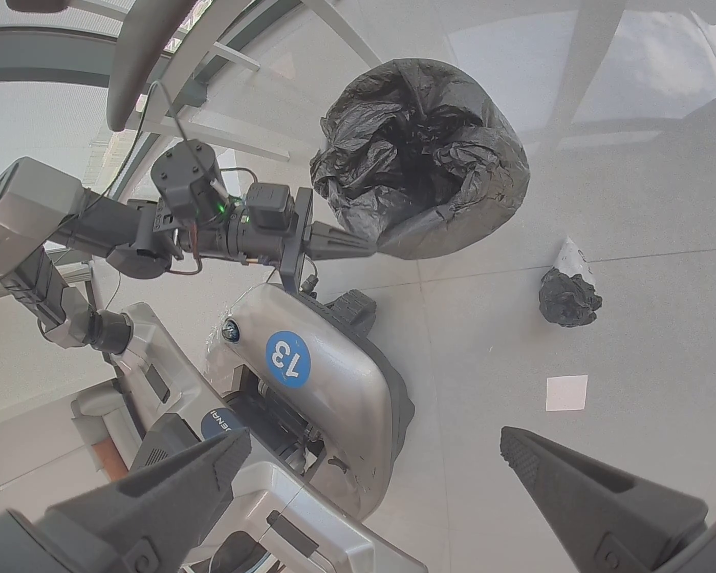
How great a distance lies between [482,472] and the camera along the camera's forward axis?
21.36 inches

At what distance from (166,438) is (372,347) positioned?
0.354 metres

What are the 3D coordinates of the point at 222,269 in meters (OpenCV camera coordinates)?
(-0.480, -0.065, 0.888)

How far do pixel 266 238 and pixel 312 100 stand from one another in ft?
1.881

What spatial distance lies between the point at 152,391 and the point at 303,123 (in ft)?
2.329

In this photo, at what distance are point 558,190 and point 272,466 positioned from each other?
2.183 feet

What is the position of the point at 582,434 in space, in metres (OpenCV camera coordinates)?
(0.491, 0.319, 0.413)

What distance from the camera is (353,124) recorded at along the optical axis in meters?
0.314

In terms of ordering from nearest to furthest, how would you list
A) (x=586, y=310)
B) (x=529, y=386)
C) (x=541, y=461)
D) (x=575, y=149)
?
1. (x=541, y=461)
2. (x=586, y=310)
3. (x=575, y=149)
4. (x=529, y=386)

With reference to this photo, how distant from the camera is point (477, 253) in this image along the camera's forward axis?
0.490 metres

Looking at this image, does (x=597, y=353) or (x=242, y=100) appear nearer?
(x=597, y=353)

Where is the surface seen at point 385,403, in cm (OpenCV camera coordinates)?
(4.3, 18.7, 39.9)

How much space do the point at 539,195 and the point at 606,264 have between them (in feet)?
0.592

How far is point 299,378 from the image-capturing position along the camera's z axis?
41.7 centimetres

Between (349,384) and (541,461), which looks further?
(349,384)

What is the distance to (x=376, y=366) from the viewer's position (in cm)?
39.9

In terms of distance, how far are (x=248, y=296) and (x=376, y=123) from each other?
1.202 ft

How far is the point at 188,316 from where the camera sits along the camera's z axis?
1.064 metres

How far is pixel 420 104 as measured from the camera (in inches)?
11.58

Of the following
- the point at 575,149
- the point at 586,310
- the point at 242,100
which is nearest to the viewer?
the point at 586,310

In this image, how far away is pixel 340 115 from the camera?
12.73 inches

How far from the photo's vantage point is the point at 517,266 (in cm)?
45.5

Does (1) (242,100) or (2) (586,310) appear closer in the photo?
(2) (586,310)
